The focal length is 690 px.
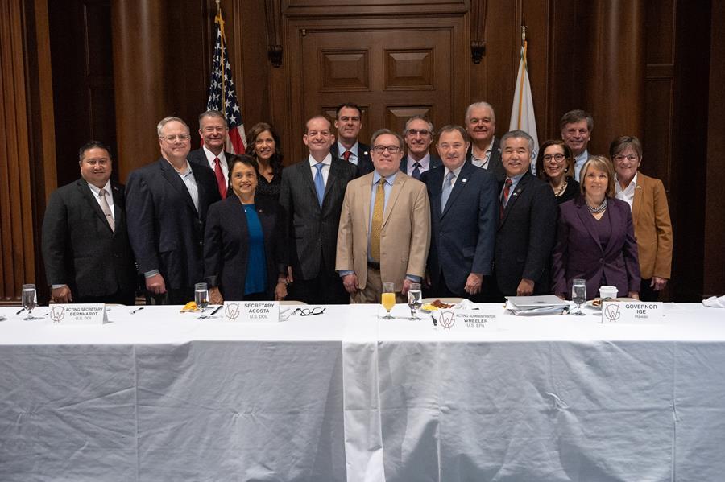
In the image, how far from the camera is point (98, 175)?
3.59m

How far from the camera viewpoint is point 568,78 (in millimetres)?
5246

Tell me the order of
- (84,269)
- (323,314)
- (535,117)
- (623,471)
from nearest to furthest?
(623,471)
(323,314)
(84,269)
(535,117)

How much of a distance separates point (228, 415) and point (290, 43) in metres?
3.70

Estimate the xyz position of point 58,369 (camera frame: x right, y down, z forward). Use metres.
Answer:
(-1.06, 0.45, 2.40)

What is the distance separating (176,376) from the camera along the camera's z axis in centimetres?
241

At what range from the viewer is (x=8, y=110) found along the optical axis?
176 inches

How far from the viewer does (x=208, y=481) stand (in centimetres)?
239

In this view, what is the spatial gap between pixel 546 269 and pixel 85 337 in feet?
7.39

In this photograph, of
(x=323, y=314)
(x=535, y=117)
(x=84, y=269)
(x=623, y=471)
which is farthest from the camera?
(x=535, y=117)

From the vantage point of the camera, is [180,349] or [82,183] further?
[82,183]

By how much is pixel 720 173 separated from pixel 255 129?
324cm

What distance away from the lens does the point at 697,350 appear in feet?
7.67

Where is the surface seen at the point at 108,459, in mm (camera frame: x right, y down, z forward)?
(-890, 764, 2412)

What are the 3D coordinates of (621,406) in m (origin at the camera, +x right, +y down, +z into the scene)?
(0.89, 0.57, 2.36)

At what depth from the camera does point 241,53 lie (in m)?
5.35

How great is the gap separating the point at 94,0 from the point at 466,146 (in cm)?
319

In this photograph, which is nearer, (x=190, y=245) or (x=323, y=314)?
(x=323, y=314)

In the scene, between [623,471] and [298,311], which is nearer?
[623,471]

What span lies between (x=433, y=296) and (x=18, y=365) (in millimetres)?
2146

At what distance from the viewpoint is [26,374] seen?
241 centimetres

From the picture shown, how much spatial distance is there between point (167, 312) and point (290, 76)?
9.85 feet

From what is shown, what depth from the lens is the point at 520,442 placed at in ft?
7.70
